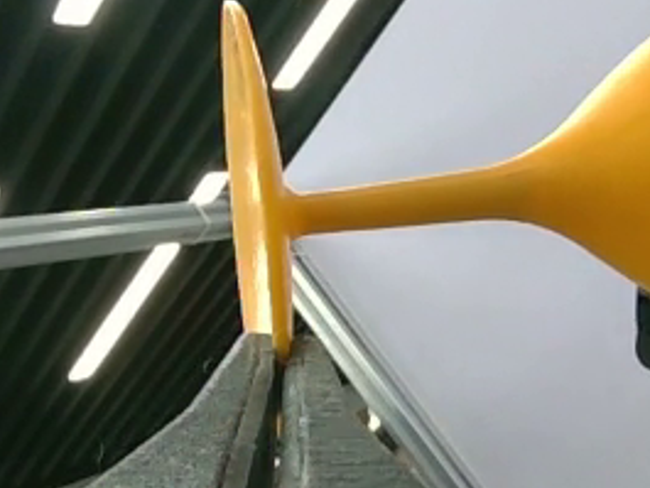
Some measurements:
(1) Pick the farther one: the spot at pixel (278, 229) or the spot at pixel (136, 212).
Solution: the spot at pixel (136, 212)
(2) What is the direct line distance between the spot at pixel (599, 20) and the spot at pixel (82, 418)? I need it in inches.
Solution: 134.5 in
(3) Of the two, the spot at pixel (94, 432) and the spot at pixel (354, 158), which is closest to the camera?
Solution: the spot at pixel (354, 158)
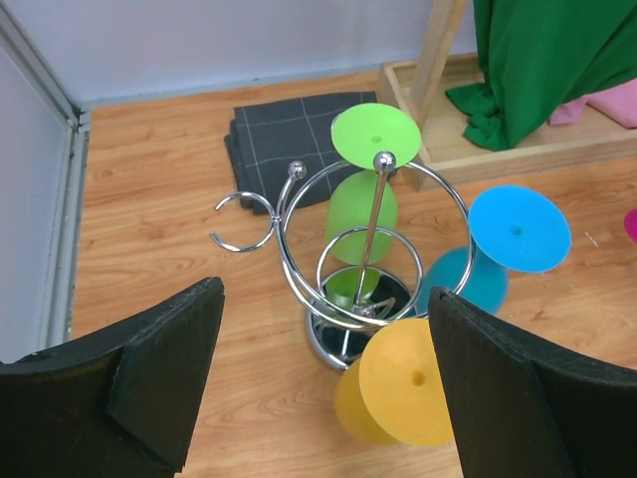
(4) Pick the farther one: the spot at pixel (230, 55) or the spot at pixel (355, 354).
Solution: the spot at pixel (230, 55)
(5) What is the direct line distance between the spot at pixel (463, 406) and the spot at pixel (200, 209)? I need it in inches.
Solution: 20.7 in
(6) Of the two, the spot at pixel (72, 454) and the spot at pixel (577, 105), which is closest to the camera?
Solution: the spot at pixel (72, 454)
